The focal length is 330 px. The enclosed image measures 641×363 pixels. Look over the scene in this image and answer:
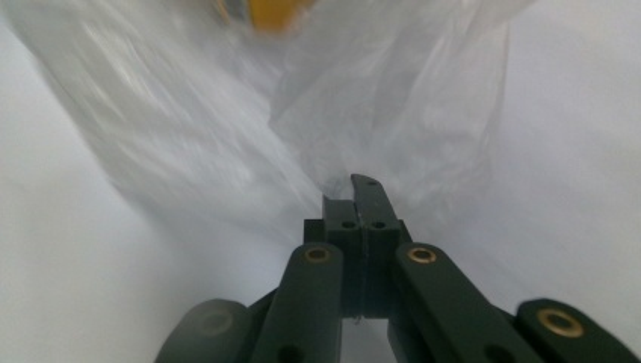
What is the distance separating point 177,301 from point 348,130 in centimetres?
9.4

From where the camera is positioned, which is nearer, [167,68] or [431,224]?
[431,224]

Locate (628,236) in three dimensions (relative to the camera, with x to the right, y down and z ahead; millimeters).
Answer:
(107, 19, 114)

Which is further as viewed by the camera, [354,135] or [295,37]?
[295,37]

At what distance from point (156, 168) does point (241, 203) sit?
0.129ft

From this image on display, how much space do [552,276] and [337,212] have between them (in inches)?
3.15

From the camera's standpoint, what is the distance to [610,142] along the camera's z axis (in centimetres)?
13.1

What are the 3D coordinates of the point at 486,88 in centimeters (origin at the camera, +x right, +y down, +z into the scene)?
(7.5, -4.2, 14.8)

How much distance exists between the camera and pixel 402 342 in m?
0.07

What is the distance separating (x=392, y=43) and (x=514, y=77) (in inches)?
2.36

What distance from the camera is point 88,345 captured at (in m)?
0.11

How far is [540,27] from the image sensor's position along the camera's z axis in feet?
0.54

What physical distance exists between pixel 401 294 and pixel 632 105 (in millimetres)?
147

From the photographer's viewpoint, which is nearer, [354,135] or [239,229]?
[239,229]

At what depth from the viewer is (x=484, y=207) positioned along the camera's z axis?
105 mm

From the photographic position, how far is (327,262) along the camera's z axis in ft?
0.23

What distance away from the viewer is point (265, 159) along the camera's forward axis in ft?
0.42

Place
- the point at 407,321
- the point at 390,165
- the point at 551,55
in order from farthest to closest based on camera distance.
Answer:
the point at 551,55 → the point at 390,165 → the point at 407,321

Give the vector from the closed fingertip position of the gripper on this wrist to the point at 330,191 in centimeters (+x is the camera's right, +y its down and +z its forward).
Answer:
(-0.5, -0.3, 0.7)

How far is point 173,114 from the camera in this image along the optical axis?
0.14m

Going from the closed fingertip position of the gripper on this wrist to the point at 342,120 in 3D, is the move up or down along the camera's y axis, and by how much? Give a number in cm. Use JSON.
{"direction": "up", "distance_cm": 3.4}

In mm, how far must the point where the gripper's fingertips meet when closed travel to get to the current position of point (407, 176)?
30

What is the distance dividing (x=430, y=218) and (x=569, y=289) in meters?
0.05

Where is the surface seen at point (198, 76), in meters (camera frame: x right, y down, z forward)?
(-0.059, -0.051, 0.161)

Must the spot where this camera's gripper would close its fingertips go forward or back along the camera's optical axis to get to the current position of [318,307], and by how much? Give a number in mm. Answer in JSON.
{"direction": "back", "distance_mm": 56}

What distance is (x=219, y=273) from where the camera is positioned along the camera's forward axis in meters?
0.12

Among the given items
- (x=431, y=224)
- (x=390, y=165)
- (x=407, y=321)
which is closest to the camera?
(x=407, y=321)
